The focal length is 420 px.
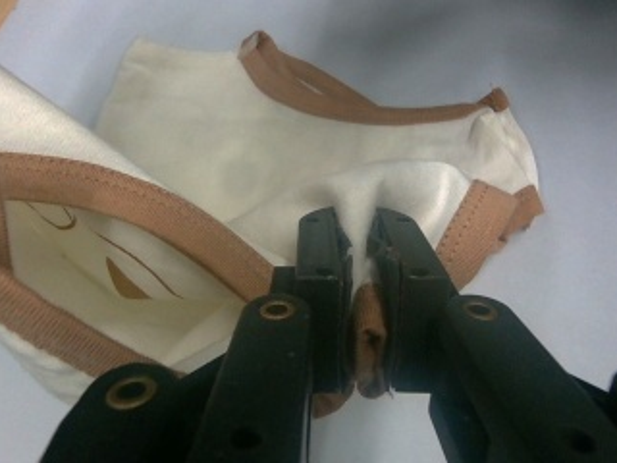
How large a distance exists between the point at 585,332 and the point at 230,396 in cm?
15.3

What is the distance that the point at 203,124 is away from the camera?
0.774 feet

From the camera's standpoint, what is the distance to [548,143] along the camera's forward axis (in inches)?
7.38

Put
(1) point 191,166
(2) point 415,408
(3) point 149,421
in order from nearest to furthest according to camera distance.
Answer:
(3) point 149,421
(2) point 415,408
(1) point 191,166

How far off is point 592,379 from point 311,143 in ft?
0.512

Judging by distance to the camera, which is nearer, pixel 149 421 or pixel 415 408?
pixel 149 421

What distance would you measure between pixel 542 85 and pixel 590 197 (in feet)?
0.204

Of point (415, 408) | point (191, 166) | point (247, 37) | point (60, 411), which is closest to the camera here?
point (415, 408)

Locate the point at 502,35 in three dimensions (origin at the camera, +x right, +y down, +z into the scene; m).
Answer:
(0.102, -0.103, 0.217)

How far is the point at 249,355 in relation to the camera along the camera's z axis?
61 mm

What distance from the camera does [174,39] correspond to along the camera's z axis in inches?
10.70

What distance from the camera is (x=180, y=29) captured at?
0.275 m

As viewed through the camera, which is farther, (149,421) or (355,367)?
(355,367)

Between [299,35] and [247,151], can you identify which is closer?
[247,151]

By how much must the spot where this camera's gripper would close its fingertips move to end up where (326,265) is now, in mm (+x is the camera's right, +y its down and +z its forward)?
(-8, -1, -31)

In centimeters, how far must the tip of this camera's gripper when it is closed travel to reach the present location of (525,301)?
9.2

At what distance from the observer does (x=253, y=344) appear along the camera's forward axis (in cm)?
6.4

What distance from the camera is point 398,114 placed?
0.684 feet

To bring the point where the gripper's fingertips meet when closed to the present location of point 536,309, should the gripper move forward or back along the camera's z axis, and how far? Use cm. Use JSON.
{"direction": "forward", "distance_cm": 4.8}

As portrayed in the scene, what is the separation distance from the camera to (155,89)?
0.256 meters

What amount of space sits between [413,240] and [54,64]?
304 millimetres

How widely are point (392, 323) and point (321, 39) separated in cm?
20.9

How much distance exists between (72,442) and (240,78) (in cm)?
22.6

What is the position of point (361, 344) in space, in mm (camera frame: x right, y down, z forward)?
(11, 22, 82)

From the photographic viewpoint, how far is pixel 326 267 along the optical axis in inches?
3.21

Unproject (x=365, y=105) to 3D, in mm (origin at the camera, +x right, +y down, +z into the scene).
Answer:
(30, -65, 216)

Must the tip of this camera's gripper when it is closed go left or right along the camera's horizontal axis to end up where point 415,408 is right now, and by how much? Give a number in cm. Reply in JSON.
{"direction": "right", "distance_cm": 2.9}
